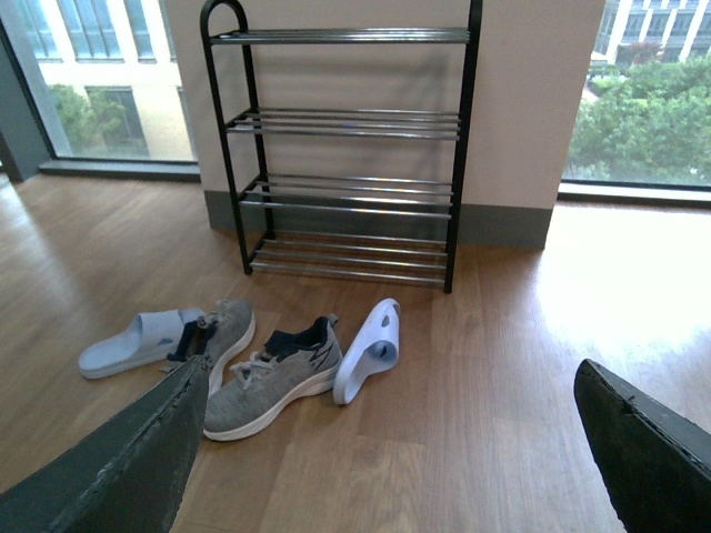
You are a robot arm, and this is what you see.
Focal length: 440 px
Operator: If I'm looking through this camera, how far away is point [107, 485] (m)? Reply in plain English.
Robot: The scene depth at point [107, 485] is 0.064m.
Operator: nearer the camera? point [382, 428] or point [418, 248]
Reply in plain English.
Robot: Of point [382, 428] and point [418, 248], the camera is closer to point [382, 428].
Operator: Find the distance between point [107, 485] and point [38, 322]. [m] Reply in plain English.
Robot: Taking depth into account, point [107, 485] and point [38, 322] are 1.101m apart.
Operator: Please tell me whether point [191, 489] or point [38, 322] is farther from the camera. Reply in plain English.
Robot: In this photo, of point [191, 489] and point [38, 322], the more distant one is point [38, 322].
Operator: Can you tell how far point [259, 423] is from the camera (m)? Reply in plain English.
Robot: The image puts point [259, 423] at a depth of 0.709m.
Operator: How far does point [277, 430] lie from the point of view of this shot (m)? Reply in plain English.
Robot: The camera is separated from point [277, 430] by 0.711m.
